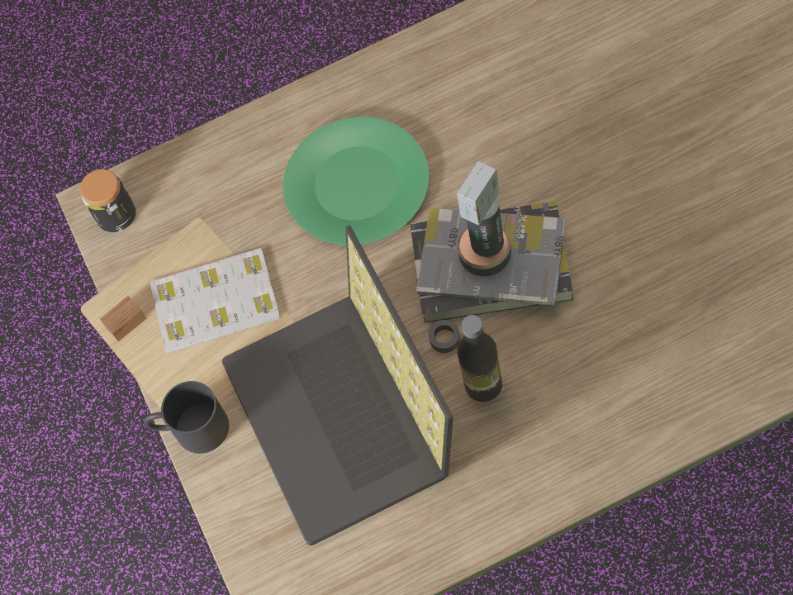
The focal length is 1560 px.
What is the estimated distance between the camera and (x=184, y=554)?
11.058 ft

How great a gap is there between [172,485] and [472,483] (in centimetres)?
120.4

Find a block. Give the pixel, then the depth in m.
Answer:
[123, 318], 2.576 m

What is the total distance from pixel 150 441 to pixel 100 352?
26.3cm

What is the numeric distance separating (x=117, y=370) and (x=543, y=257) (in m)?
1.401

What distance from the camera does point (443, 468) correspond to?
2.384 meters

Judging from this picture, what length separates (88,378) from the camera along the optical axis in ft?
11.750

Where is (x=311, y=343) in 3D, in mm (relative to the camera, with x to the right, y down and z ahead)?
(-138, 75, 2535)

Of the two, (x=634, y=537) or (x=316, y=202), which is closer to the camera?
(x=316, y=202)

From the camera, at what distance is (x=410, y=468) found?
2.423 metres

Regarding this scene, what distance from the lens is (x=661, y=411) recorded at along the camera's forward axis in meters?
2.425

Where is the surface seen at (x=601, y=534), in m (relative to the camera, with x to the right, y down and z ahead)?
(0.431, 0.497, 3.275)

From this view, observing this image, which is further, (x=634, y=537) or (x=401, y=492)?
(x=634, y=537)

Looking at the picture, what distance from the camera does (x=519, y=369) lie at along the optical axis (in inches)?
97.82

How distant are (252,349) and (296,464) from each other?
0.214 m

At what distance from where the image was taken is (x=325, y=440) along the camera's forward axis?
2460 mm

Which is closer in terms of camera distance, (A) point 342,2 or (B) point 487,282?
(B) point 487,282

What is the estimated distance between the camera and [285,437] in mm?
2471
